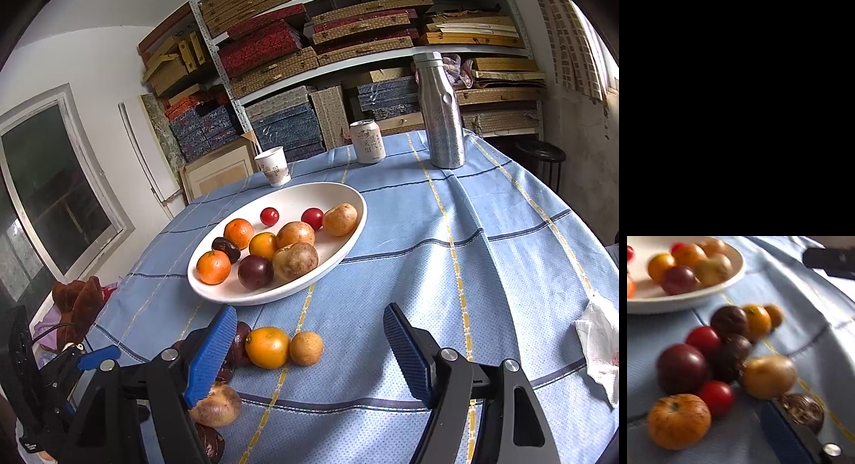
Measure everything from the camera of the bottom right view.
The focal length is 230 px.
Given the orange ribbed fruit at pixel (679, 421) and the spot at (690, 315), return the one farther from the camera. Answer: The spot at (690, 315).
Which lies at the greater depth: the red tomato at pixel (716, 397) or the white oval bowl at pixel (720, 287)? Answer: The white oval bowl.
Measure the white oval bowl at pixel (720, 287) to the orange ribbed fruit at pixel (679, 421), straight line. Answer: Around 147 millimeters.
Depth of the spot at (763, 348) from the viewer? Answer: Around 230 millimeters.
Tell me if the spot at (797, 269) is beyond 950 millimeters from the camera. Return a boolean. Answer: False
